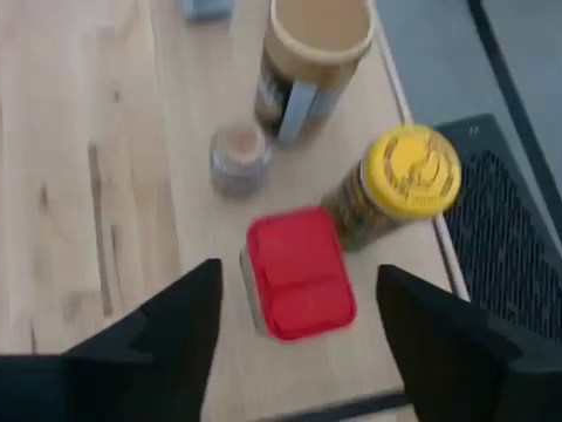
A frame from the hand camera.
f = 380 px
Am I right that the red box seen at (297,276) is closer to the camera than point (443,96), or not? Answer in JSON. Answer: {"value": true}
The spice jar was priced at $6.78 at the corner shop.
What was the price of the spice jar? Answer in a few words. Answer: $6.78
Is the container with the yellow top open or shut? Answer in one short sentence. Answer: It is shut, with its yellow lid on.
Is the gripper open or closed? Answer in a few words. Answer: It is open.
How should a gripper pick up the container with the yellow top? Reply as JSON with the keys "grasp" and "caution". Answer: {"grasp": "close the fingers around the sides, just below the yellow top", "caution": "keep it upright and avoid knocking the items next to it"}
